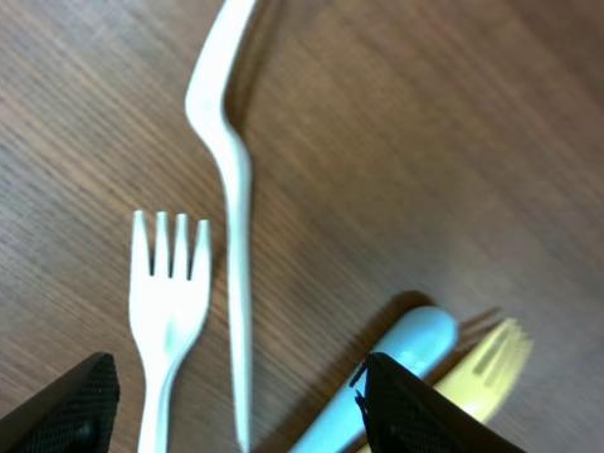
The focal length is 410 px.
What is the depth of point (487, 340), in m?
0.152
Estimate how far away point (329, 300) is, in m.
0.146
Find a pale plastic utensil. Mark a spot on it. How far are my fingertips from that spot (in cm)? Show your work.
Where the fingertips would meet: at (239, 372), depth: about 9.5 cm
Pale plastic utensil: at (169, 295), depth: about 14.2 cm
Forward = object depth - fingertip depth = 14.2 - 9.5 = 4.7 cm
Right of the fingertips: about -2.5 cm
Down from the fingertips: about -1.0 cm
Distance = sqrt(forward^2 + right^2 + down^2) = sqrt(4.7^2 + (-2.5)^2 + (-1.0)^2) = 5.4 cm
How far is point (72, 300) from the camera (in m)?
0.143
